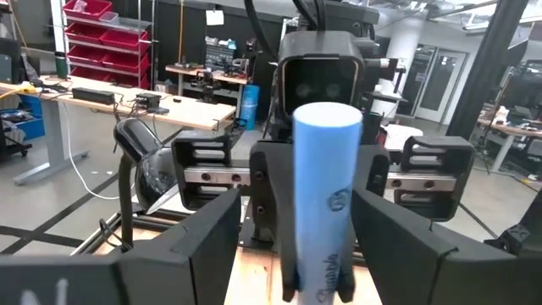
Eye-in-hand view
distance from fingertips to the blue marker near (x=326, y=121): 4.6cm
